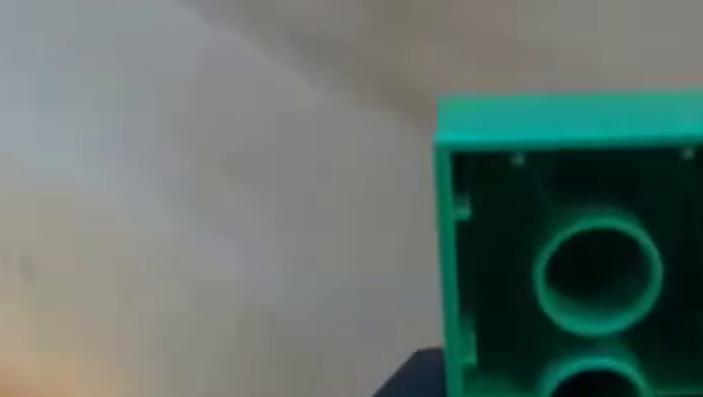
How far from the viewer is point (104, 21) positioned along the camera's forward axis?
13.1cm

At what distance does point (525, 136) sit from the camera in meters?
0.074

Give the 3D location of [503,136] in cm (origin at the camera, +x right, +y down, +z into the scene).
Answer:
(1.4, -0.6, 7.5)

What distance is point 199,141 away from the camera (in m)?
0.134

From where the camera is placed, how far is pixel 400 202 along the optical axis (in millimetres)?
132

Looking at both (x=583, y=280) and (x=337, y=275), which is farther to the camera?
(x=337, y=275)

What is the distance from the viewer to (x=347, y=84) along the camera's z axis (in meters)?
0.129

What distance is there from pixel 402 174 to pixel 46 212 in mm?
57

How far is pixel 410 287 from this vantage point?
0.136m

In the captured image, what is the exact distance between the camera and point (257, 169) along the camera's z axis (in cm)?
13.4

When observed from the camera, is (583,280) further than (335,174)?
No

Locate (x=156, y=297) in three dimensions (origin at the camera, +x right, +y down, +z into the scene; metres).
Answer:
(-0.031, 0.017, 0.141)

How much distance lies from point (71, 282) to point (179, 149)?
2.9cm

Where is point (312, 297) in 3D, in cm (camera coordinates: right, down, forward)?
(-0.6, 1.7, 13.8)

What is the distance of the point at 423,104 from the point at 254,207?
0.032 meters

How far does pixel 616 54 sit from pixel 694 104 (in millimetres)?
43

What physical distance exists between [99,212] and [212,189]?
19 mm

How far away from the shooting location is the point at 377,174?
0.132 meters

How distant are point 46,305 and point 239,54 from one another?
0.174 feet

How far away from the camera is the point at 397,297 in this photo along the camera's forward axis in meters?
0.136
